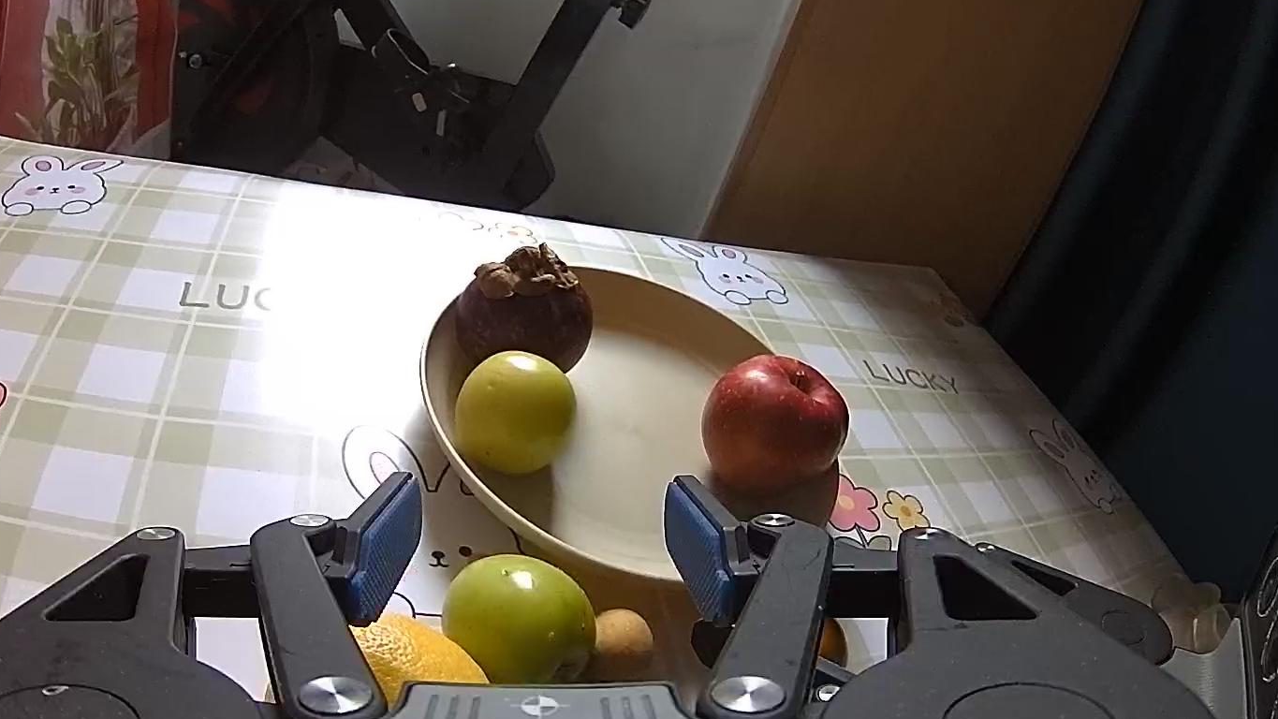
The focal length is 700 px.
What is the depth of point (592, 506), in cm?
27.7
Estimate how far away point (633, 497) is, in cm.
28.7
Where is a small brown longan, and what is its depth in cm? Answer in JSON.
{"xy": [624, 638], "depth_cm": 21.0}
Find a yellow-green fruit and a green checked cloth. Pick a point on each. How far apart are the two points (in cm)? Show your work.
Yellow-green fruit: pixel (516, 413), depth ≈ 25.7 cm
Green checked cloth: pixel (88, 347), depth ≈ 26.6 cm
Gap across the image ≈ 19.3 cm
Depth gap = 26.6 - 25.7 = 0.9 cm
Straight-line distance = sqrt(gap across the image^2 + depth gap^2) = sqrt(19.3^2 + 0.9^2) = 19.3 cm
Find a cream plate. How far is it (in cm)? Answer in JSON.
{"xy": [650, 441], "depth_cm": 31.5}
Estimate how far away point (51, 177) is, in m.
0.358
